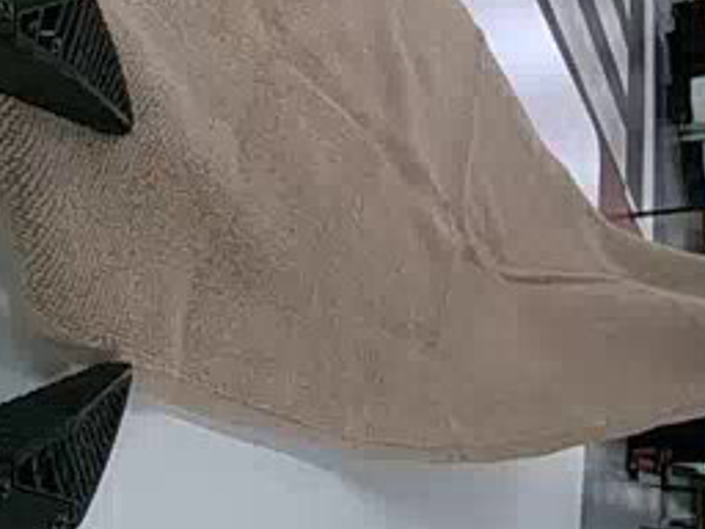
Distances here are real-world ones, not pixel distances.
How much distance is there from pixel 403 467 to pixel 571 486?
1.123ft

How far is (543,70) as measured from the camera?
613 millimetres

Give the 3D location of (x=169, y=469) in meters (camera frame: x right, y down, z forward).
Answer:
(-0.068, 0.076, 0.222)

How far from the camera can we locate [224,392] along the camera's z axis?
0.805 ft

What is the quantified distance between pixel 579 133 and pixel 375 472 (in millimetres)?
537

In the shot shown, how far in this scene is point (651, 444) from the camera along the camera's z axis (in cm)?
429.9

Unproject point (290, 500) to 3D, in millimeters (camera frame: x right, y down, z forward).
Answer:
(-28, 108, 277)

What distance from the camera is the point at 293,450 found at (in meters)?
0.281

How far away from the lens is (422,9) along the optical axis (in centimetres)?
39.4

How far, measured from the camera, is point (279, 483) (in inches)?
10.70

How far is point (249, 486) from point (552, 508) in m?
0.412

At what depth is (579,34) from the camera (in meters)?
4.081

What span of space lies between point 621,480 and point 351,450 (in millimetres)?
4581

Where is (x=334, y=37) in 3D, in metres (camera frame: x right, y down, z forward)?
(-0.009, -0.112, 0.291)

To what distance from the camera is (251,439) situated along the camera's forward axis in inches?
10.24

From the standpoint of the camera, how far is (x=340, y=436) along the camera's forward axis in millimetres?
300

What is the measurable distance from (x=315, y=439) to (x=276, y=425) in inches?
1.12
